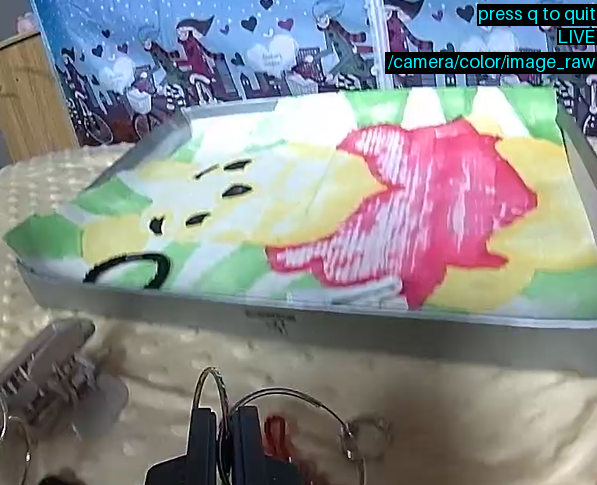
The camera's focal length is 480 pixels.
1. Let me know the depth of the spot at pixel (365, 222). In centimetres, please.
29
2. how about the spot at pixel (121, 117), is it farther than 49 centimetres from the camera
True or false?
True.
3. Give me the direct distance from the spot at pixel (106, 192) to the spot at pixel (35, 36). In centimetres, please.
117
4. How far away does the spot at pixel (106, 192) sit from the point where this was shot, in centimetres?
36
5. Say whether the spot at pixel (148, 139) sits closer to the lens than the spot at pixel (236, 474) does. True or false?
False.
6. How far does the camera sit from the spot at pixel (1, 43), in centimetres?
122
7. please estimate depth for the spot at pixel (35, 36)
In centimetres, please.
118
